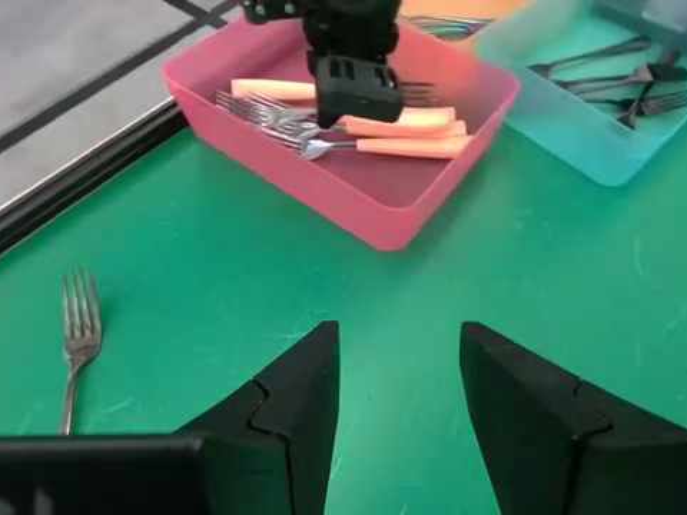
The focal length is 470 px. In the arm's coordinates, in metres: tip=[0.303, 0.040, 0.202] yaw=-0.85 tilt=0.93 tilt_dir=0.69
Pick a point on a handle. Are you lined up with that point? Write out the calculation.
Handle: pixel (444, 148)
Where the gripper would land if lowered straight down: (363, 480)
Error right in the image ≈ 0.075 m
Error up in the image ≈ 0.271 m
Image right, in the arm's axes = (cos(yaw), sin(yaw)) = (cos(-0.85), sin(-0.85)) = (0.660, -0.751)
Image up, in the arm's axes = (-sin(yaw), cos(yaw)) = (0.751, 0.660)
Move = error right · image right + error up · image up = 0.075 · (0.660, -0.751) + 0.271 · (0.751, 0.660) = (0.253, 0.123) m
Goal = tip + move = (0.303, 0.040) + (0.253, 0.123) = (0.556, 0.163) m
Length of the move = √(0.253² + 0.123²) = 0.281 m
Lined up (within 0.02 m)? 0.281 ≥ 0.02, so no
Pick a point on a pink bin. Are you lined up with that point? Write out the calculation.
Pink bin: pixel (384, 180)
Where the gripper would land if lowered straight down: (363, 480)
Error right in the image ≈ 0.021 m
Error up in the image ≈ 0.242 m
Image right, in the arm's axes = (cos(yaw), sin(yaw)) = (cos(-0.85), sin(-0.85)) = (0.660, -0.751)
Image up, in the arm's axes = (-sin(yaw), cos(yaw)) = (0.751, 0.660)
Move = error right · image right + error up · image up = 0.021 · (0.660, -0.751) + 0.242 · (0.751, 0.660) = (0.196, 0.144) m
Goal = tip + move = (0.303, 0.040) + (0.196, 0.144) = (0.499, 0.184) m
Length of the move = √(0.196² + 0.144²) = 0.243 m
Lined up (within 0.02 m)? 0.243 ≥ 0.02, so no
